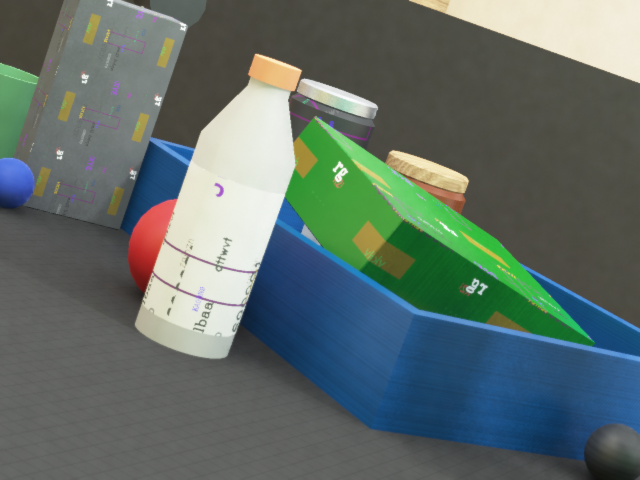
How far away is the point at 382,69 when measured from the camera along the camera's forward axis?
1805 millimetres

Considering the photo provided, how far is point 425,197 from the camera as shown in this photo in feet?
3.71

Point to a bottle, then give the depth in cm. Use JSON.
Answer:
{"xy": [223, 218], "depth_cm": 88.2}

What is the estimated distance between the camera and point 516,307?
1.05 metres

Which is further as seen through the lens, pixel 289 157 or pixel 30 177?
pixel 30 177

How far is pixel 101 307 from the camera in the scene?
3.054 ft

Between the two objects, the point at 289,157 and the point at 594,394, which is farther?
the point at 594,394

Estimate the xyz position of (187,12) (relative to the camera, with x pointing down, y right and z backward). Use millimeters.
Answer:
(-212, -123, -1367)

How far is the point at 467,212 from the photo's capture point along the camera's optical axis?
175.6 centimetres

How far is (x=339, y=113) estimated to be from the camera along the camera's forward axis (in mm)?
1403

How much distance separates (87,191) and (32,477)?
54.6 cm

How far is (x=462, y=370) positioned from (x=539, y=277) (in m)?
0.32

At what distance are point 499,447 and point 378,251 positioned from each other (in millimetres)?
150

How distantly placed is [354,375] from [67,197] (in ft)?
1.14

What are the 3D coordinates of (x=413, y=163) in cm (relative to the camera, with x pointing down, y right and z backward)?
(-7.1, 8.7, -136.2)

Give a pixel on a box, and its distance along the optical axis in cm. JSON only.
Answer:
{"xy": [414, 240], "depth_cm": 97.9}

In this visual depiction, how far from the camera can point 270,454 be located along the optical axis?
76.8 cm

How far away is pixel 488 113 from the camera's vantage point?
1745 mm
